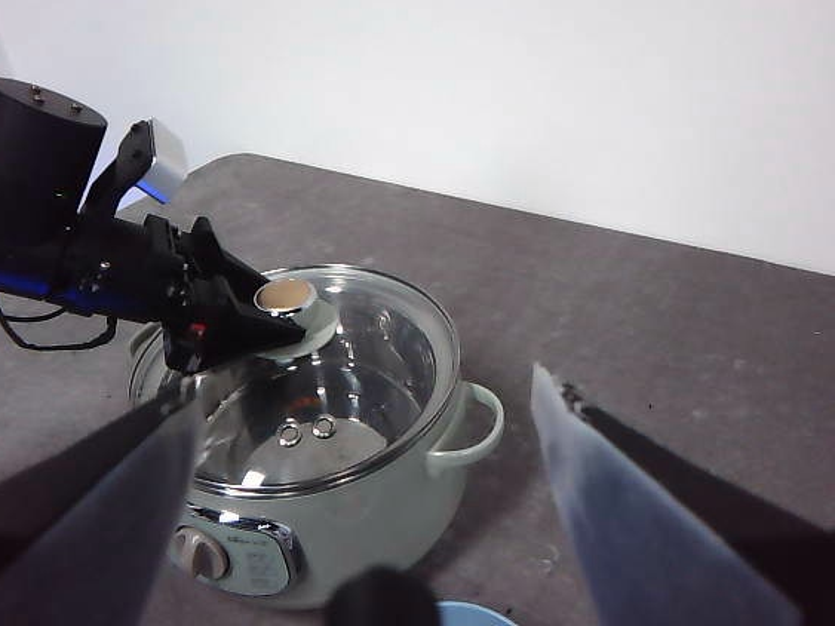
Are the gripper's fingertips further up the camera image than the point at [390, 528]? yes
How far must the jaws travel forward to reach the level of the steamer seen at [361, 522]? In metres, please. 0.208 metres
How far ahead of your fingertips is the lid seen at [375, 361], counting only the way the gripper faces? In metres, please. 0.374 metres
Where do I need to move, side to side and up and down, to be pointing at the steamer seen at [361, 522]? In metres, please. 0.006 metres left and 0.219 metres down
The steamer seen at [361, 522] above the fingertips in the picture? no
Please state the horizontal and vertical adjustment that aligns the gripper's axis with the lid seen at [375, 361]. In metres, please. 0.004 metres right and 0.201 metres down
